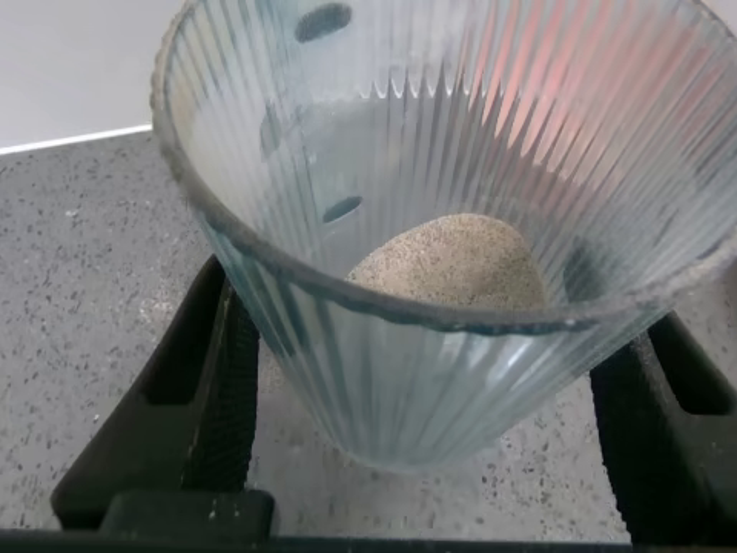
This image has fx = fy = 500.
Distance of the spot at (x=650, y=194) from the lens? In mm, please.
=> It's roughly 95mm from the lens.
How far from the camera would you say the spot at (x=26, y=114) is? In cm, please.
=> Looks like 30.3cm.
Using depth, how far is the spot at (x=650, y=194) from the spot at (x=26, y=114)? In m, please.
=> The distance is about 0.346m.
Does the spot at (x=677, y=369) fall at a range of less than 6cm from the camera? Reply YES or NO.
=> NO.
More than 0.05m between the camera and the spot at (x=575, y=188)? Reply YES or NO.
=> YES.
